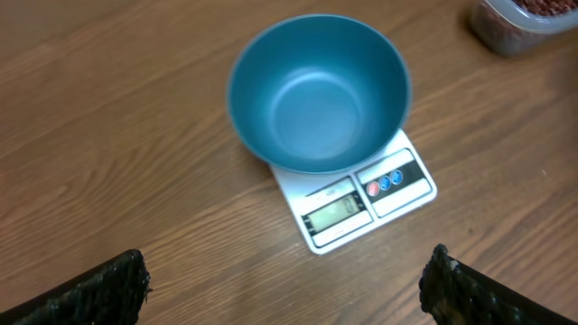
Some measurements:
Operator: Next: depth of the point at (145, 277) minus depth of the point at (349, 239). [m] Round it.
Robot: -0.21 meters.
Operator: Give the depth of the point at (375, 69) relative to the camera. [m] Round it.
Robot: 0.31 meters.
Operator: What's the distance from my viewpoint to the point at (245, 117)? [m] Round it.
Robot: 0.30 meters.
